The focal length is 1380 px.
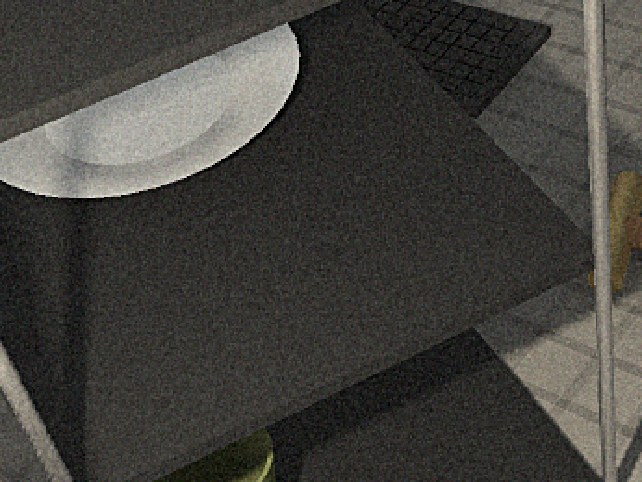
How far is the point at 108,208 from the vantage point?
840 millimetres

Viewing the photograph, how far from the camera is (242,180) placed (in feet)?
2.747

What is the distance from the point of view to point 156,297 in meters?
0.776

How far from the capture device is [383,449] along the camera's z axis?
950 millimetres

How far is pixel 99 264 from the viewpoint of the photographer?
805 millimetres

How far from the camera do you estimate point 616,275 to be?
1016mm

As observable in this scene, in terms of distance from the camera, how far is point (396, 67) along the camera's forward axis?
893mm

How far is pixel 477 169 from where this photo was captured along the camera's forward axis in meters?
0.808

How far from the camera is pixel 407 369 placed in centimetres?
100.0
